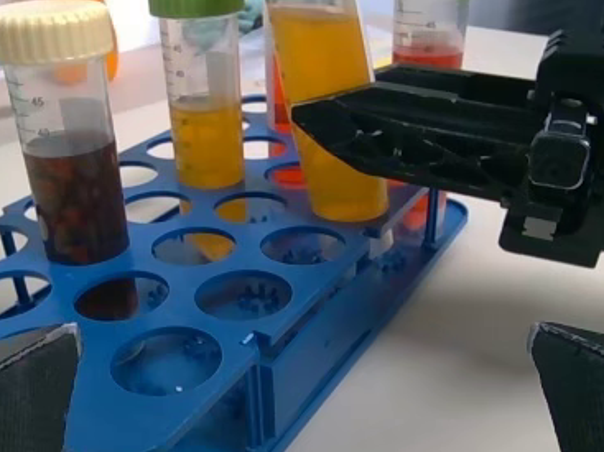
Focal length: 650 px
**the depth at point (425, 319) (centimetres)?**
25.2

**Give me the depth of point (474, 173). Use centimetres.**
19.0

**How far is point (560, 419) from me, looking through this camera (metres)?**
0.094

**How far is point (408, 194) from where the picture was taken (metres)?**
0.248

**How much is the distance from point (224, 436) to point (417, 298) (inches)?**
4.3

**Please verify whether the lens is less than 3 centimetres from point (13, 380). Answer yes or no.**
No.

